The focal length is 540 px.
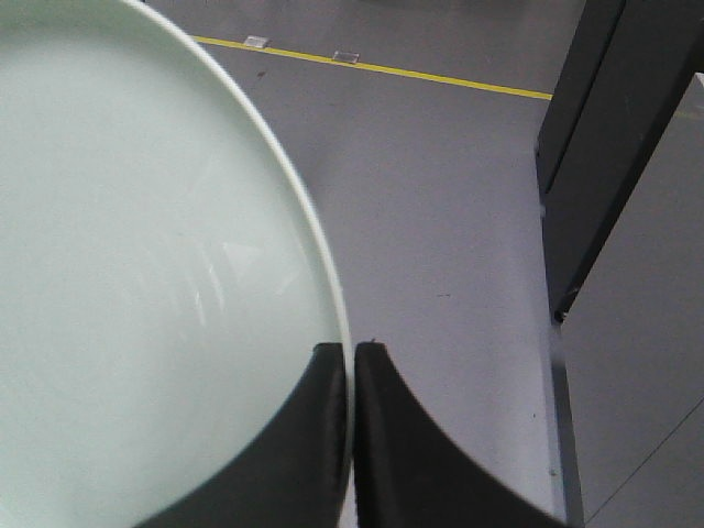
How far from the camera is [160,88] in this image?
0.136 metres

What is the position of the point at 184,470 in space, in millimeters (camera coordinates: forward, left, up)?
(147, 45, -61)

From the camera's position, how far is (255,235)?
0.136 metres

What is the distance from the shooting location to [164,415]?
5.87 inches

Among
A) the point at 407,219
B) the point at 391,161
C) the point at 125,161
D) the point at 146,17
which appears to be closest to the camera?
the point at 146,17

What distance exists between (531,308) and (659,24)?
0.743 m

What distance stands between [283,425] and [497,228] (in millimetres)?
1723

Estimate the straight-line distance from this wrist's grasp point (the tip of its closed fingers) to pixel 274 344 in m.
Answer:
0.026

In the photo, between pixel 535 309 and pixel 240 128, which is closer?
pixel 240 128

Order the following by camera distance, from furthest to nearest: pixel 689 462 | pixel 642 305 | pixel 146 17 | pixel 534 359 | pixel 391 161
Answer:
pixel 391 161 → pixel 534 359 → pixel 642 305 → pixel 689 462 → pixel 146 17

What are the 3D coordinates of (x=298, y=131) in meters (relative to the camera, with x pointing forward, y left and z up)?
(2.074, 0.197, 0.437)

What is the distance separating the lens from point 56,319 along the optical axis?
154 mm

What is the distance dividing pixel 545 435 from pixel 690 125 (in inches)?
28.04

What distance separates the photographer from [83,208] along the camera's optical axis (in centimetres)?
14.8

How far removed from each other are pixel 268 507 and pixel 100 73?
120 mm

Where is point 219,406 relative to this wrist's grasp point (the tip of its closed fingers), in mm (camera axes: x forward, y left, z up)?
(23, 35, -13)

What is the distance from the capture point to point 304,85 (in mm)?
2355

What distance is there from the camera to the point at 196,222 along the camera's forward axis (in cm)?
14.1

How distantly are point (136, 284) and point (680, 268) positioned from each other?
2.820 ft

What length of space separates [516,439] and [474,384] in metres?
0.152

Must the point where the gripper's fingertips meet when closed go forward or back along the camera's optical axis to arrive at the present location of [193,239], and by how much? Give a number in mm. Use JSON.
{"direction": "forward", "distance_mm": 22}

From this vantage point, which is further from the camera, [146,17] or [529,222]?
[529,222]

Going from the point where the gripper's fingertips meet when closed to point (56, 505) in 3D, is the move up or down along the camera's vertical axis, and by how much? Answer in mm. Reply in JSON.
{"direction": "down", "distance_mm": 45}

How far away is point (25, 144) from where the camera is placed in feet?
0.484

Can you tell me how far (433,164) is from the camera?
197.9 centimetres

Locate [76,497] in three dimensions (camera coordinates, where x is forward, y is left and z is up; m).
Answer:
(0.156, 0.078, -0.072)

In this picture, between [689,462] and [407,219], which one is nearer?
[689,462]
